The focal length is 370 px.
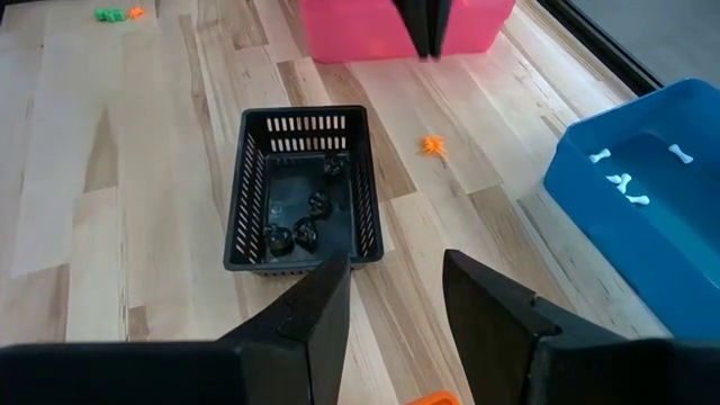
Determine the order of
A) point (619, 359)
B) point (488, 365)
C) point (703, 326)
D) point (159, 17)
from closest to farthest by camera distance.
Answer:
point (619, 359)
point (488, 365)
point (703, 326)
point (159, 17)

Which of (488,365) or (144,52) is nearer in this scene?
(488,365)

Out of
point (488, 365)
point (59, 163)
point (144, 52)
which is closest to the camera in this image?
point (488, 365)

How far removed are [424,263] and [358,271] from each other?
58mm

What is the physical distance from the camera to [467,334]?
85mm

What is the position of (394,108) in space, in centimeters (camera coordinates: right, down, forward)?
(3.1, -10.7, 41.6)

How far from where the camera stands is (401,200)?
350 millimetres

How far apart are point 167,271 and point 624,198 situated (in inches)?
14.67

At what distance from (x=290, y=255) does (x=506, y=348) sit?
0.264 metres

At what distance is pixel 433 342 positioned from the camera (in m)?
0.282

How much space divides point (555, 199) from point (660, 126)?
0.166 meters

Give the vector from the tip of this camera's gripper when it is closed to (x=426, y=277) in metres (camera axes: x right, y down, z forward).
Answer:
(0.040, 0.045, 0.201)

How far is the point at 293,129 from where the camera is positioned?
0.344m

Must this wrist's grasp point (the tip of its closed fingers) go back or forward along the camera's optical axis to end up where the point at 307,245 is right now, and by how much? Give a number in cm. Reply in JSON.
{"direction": "forward", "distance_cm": 20.9}

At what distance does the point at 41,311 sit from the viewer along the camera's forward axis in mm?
281

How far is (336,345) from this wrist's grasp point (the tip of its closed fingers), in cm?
3.6

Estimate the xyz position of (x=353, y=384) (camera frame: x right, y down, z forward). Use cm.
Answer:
(-1.0, 13.2, 26.4)

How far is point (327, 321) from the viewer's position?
71 millimetres

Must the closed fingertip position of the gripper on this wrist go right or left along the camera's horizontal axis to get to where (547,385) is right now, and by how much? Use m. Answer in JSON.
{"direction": "right", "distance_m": 0.017}

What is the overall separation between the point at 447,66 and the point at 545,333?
1.475 feet

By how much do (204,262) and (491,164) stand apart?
0.290 metres

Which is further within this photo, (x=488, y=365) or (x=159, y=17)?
(x=159, y=17)

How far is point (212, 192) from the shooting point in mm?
345

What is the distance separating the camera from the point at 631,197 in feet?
1.164

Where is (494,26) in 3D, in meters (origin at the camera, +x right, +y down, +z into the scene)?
(0.155, -0.215, 0.443)

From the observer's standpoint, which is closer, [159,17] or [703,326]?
[703,326]

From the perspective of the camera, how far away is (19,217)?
0.322 meters
